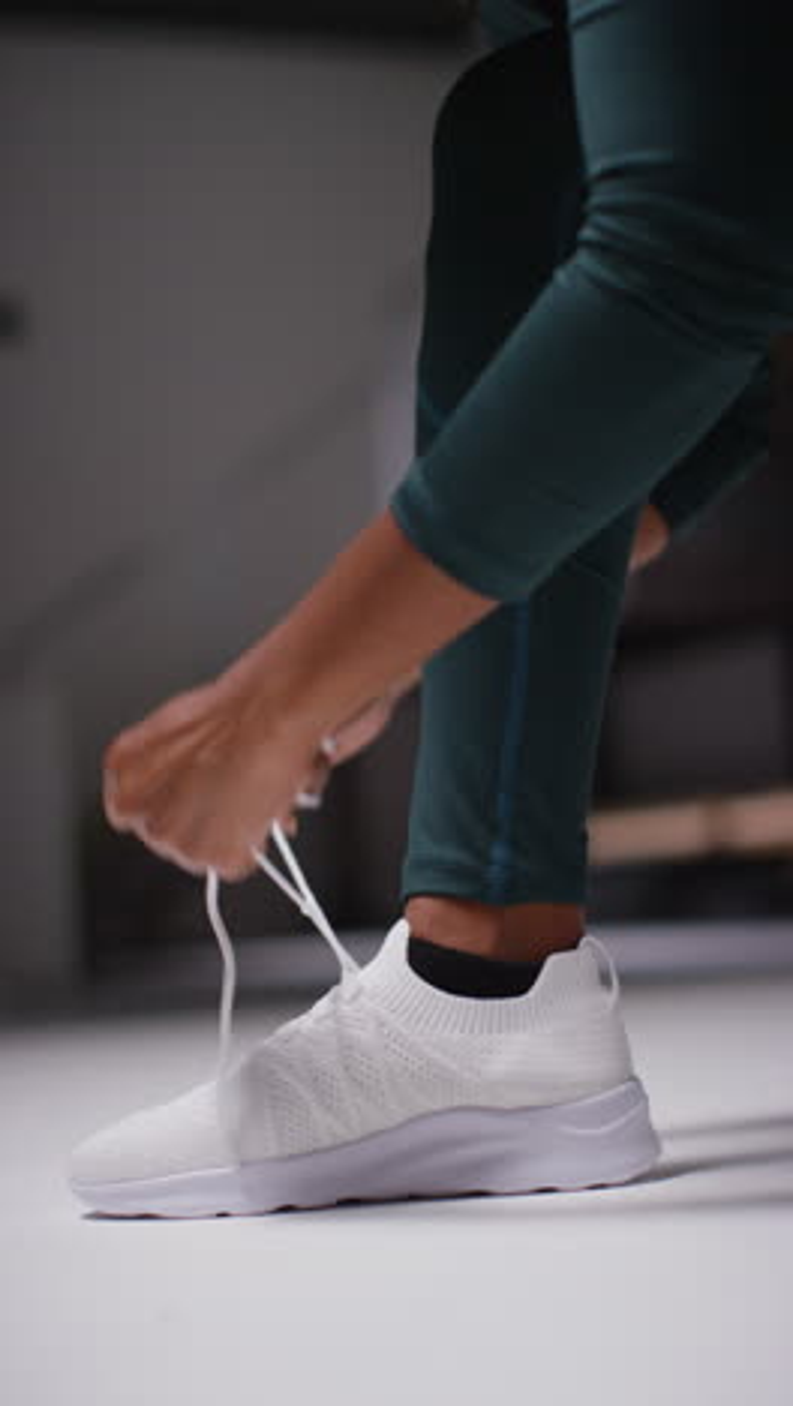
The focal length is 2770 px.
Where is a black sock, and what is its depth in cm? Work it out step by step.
Location: (470, 971)
Edge pixels: (410, 959), (533, 983)
Apparent span = √((533 − 410)² + (983 − 959)²) = 125 px
Physical span ≈ 5.8 cm
Distance from the camera = focal length × physical span ÷ apparent span = 2770 × 5.8 ÷ 125 = 128.5 cm
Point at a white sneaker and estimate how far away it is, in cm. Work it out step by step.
Location: (388, 1092)
Edge pixels: (76, 1152), (629, 1056)
Apparent span = √((629 − 76)² + (1152 − 1056)²) = 561 px
Physical span ≈ 25.5 cm
Distance from the camera = focal length × physical span ÷ apparent span = 2770 × 25.5 ÷ 561 = 125.9 cm
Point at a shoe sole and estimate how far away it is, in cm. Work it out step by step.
Location: (419, 1164)
Edge pixels: (88, 1206), (653, 1128)
Apparent span = √((653 − 88)² + (1206 − 1128)²) = 570 px
Physical span ≈ 25.9 cm
Distance from the camera = focal length × physical span ÷ apparent span = 2770 × 25.9 ÷ 570 = 125.9 cm
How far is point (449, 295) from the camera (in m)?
1.324
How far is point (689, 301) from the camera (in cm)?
104.1
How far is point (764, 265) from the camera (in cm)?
104.7
